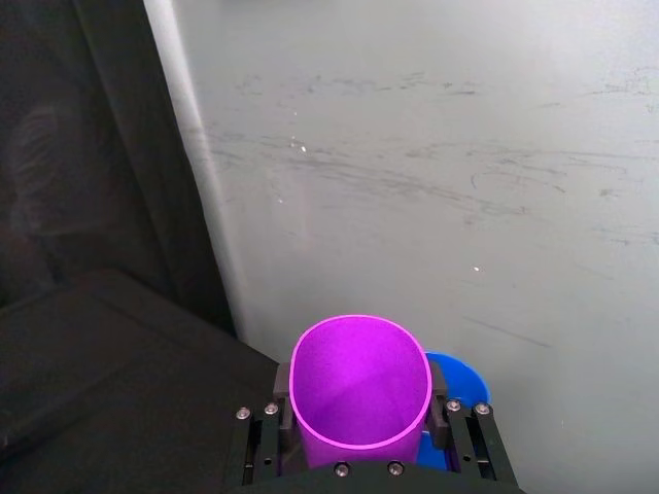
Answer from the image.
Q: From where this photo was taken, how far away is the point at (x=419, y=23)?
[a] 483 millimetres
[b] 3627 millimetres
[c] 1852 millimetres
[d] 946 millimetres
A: a
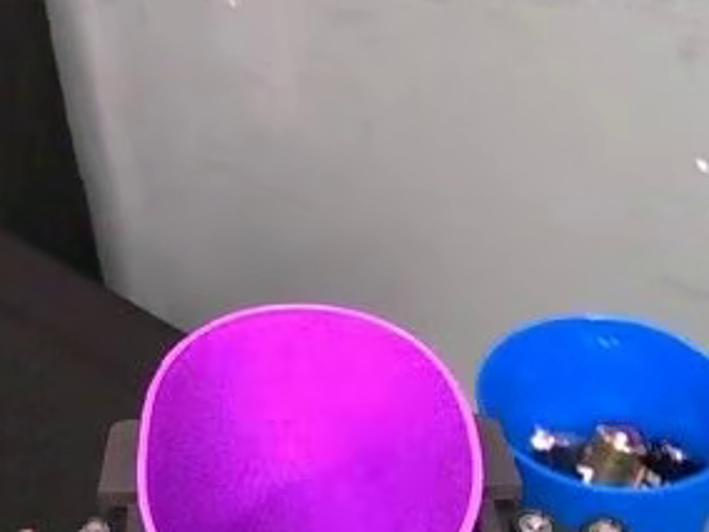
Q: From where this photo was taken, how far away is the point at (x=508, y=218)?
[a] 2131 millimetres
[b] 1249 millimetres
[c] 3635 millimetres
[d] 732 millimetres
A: d
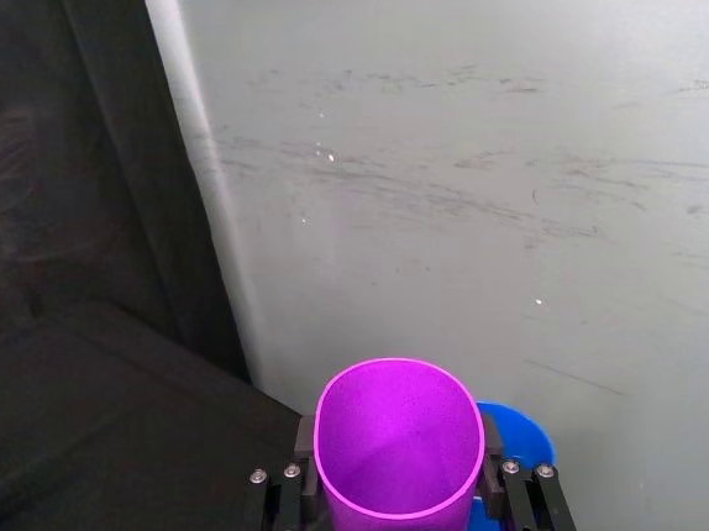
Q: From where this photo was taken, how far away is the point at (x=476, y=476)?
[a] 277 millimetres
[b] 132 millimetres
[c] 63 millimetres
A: b
